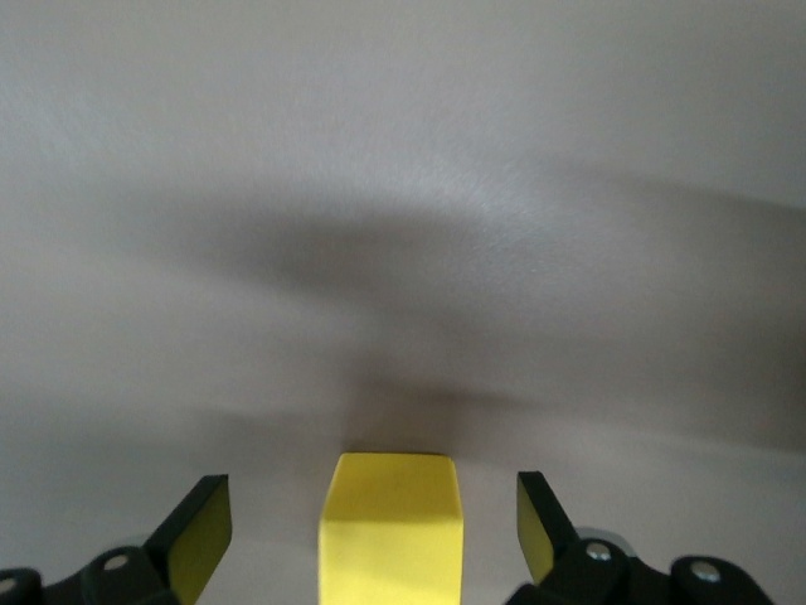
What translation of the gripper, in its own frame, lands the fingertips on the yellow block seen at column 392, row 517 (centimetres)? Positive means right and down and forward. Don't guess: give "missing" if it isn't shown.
[+0.6, +1.2, -0.2]
